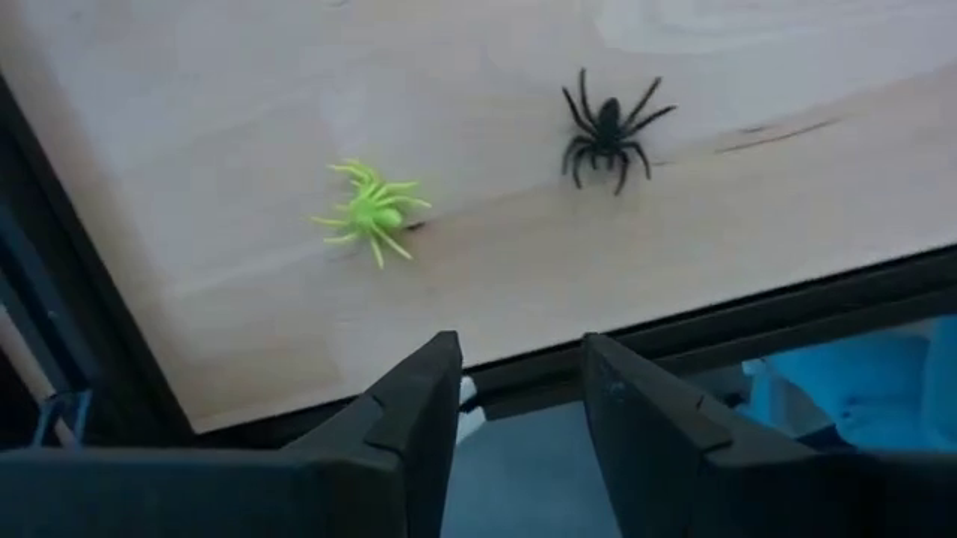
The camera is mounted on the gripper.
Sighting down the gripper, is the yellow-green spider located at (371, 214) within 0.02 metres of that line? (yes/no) No
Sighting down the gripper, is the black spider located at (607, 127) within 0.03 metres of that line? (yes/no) No
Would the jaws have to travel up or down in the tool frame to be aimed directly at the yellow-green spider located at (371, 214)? Up
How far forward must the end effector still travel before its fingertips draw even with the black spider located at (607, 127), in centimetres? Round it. 5 centimetres
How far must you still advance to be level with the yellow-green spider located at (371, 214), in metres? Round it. 0.05 metres
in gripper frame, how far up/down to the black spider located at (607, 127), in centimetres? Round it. Up 5 centimetres
